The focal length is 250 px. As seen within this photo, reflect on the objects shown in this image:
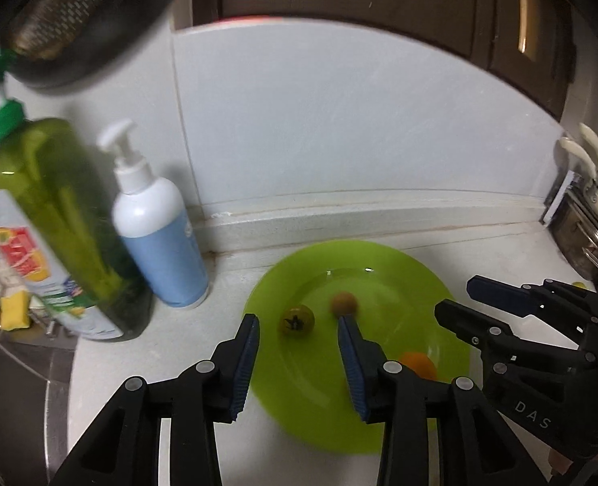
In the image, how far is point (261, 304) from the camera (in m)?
0.222

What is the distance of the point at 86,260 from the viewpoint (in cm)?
13.4

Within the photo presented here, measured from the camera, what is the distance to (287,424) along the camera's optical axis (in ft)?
0.481

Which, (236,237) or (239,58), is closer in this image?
(239,58)

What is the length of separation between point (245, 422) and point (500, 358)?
186 mm

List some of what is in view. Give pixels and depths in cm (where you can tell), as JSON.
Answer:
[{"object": "green bottle", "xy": [60, 225]}, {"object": "brown round fruit", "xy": [343, 302], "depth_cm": 22.5}, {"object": "dark calyx", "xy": [295, 322], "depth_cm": 19.9}, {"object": "blue pump bottle", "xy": [160, 242], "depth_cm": 16.5}]

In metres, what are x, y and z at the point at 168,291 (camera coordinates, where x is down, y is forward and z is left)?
(0.043, 0.202, 0.120)

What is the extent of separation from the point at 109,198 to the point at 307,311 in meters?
0.204

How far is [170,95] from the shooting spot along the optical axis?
0.556 ft

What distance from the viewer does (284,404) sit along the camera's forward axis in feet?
0.524

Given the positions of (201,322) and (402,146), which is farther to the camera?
(402,146)

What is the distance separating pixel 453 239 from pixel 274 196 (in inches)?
10.69

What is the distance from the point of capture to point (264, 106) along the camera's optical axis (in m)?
0.200

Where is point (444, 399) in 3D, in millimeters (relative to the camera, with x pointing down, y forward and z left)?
(49, 57, -47)

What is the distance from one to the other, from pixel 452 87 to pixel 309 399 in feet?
1.139

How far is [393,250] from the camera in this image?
0.274m

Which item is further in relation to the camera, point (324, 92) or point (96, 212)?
point (324, 92)

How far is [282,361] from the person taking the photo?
0.190 metres
